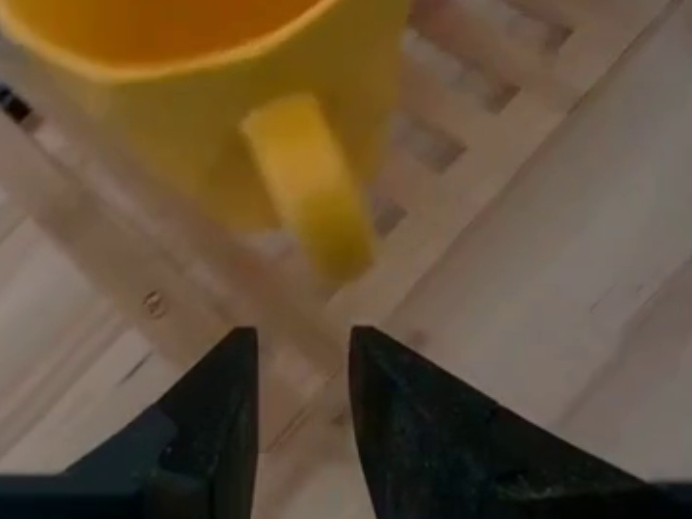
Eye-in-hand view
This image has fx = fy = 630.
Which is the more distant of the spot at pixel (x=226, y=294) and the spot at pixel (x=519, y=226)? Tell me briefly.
Looks like the spot at pixel (x=519, y=226).
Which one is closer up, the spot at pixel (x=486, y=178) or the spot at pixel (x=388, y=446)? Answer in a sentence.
That would be the spot at pixel (x=388, y=446).
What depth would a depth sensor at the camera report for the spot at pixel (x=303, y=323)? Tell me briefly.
Around 18.7 cm.
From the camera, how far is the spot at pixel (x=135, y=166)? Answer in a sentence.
That's 20.8 cm.
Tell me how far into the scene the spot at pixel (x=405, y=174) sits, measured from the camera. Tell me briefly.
Somewhere near 20.0 cm.
